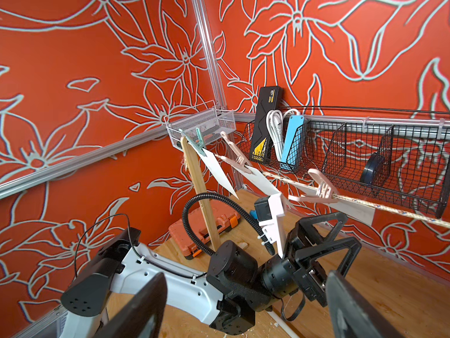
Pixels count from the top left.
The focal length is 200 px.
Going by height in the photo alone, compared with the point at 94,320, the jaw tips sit higher.
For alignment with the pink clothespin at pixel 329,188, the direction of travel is right.
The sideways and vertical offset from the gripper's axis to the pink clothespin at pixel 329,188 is 0.086 metres right and 0.021 metres down.
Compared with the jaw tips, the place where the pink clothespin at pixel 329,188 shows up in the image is higher.
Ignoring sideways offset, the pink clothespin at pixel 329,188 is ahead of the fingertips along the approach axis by 0.116 metres.
